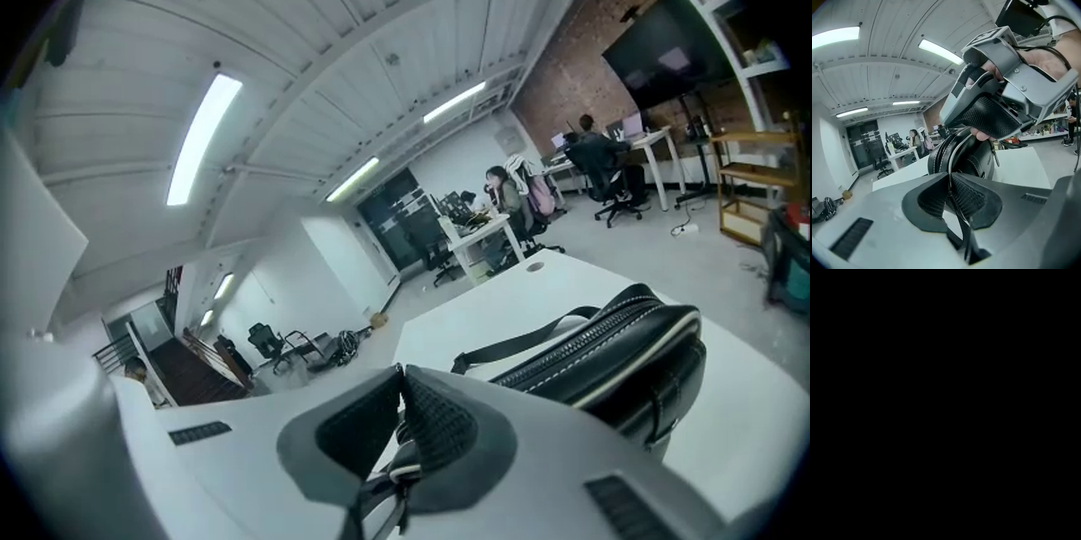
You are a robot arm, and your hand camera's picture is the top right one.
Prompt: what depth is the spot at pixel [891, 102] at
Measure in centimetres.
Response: 253.7 centimetres

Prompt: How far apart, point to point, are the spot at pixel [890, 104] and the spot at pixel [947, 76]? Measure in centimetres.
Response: 258.9 centimetres

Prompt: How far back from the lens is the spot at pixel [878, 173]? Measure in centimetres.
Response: 202.8 centimetres

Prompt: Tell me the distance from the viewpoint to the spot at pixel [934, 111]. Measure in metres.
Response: 4.084 metres

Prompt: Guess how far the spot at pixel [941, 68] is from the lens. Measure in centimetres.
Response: 192.2 centimetres

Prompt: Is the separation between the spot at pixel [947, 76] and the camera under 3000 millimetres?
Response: Yes

